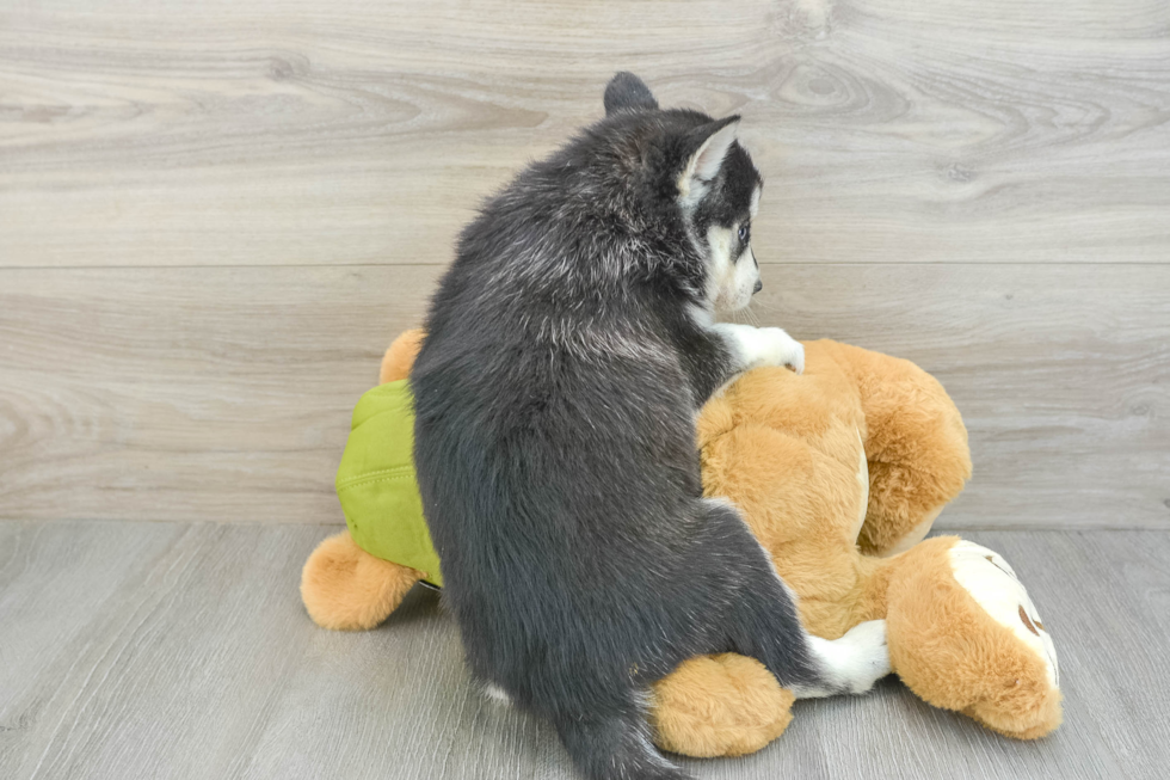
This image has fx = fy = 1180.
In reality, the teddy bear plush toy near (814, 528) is 22 centimeters wide.
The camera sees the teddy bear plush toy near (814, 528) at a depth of 62 centimeters.
